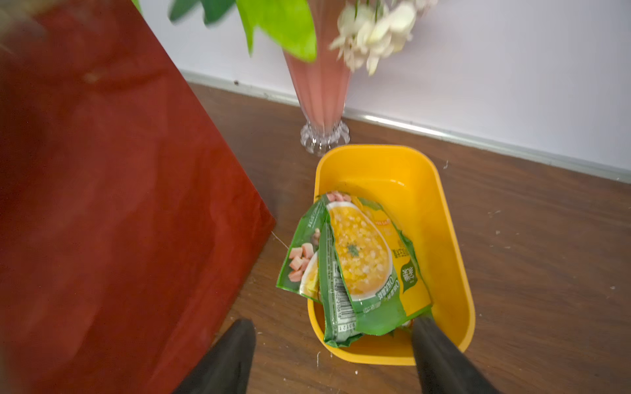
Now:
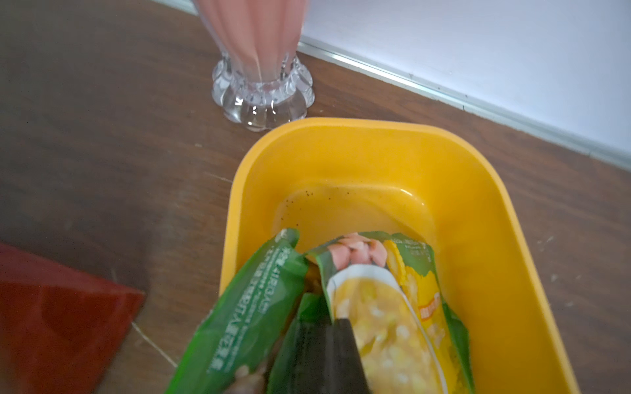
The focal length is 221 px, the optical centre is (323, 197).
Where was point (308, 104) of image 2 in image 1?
[346, 142]
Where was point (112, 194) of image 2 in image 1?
[261, 183]
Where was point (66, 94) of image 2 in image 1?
[241, 145]
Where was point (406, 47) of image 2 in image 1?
[401, 108]
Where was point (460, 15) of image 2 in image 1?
[427, 91]
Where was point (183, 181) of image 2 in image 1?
[288, 179]
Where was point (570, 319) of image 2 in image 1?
[506, 255]
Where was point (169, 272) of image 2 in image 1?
[285, 213]
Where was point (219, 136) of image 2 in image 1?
[302, 159]
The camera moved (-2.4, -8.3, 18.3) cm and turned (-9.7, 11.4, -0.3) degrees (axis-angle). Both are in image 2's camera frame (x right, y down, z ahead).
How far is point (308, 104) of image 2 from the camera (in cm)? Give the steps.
Match in image 1: (346, 142)
Lens distortion: small
Without the rotation = (346, 142) rotated by (9.7, -11.4, 0.3) degrees = (302, 100)
Disparity in x = 302 - 308 = -6 px, too small to triangulate
Depth by eye ≈ 22.3 cm
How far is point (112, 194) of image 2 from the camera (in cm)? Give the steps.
Match in image 1: (261, 183)
Lens distortion: small
Without the rotation = (261, 183) rotated by (9.7, -11.4, 0.3) degrees = (208, 141)
Disparity in x = 208 - 112 = 96 px
Pixels from centre = 208 - 323 = -115 px
Depth = (focal length * move right - pixels from centre * move ahead) / disparity = (221 * (-2.4) - (-115) * 18.3) / 96 = (-530.4 - (-2104.5)) / 96 = 1574.1 / 96 = 16.4 cm
